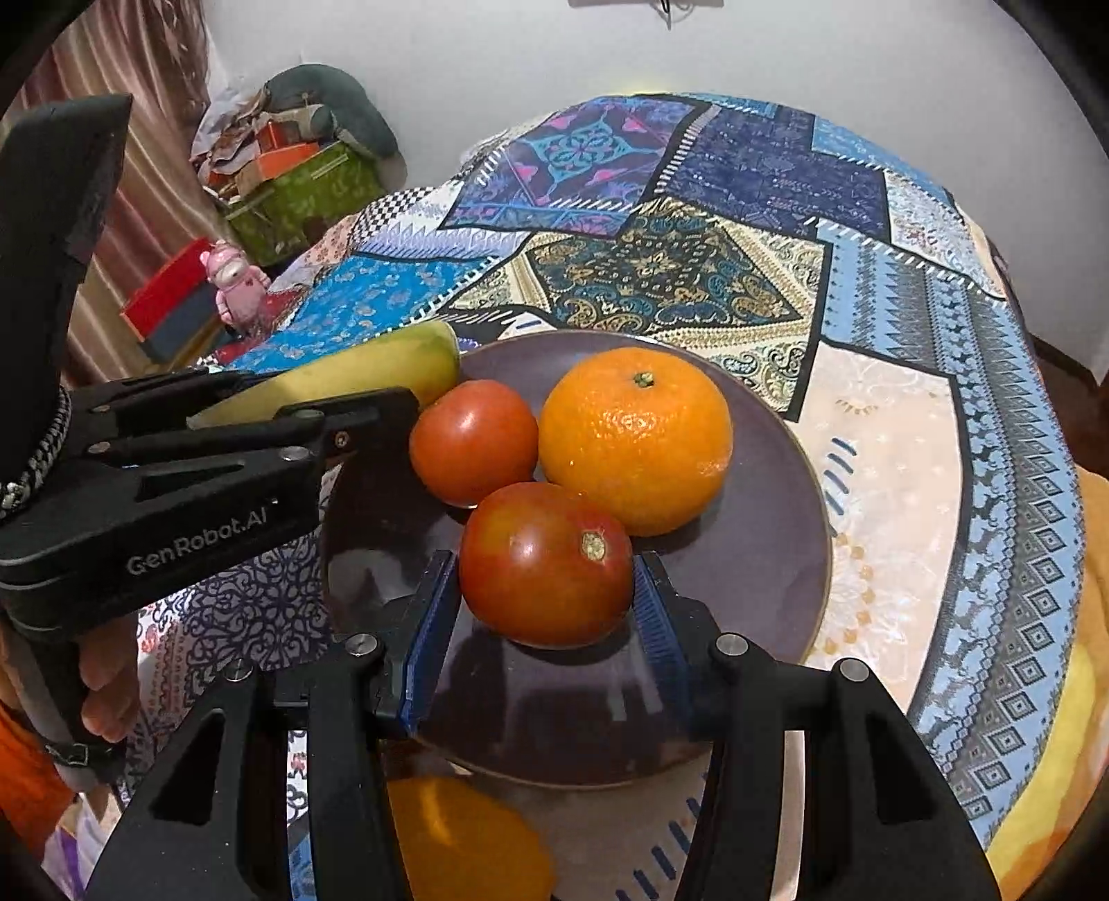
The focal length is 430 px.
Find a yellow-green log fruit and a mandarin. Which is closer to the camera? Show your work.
Yellow-green log fruit: pixel (417, 357), depth: about 15.5 cm
Mandarin: pixel (633, 427), depth: about 12.6 cm
Compare the depths: 12.6 < 15.5
Answer: mandarin
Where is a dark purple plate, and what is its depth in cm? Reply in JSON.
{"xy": [548, 717], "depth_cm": 11.8}
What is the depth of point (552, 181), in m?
0.359
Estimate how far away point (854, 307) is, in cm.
21.4
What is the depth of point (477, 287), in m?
0.295
